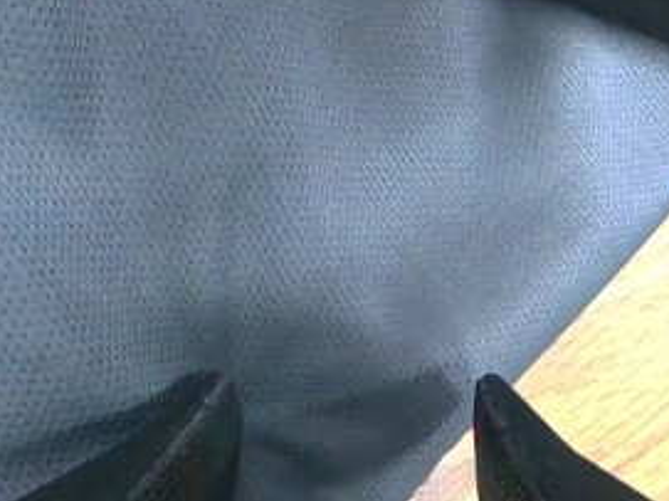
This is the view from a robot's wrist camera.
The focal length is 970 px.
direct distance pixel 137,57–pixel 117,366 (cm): 4.4
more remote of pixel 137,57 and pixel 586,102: pixel 586,102
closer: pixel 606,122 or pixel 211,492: pixel 211,492
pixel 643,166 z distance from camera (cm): 17.8
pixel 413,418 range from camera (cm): 16.4
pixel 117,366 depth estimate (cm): 14.3
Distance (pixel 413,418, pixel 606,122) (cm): 6.3
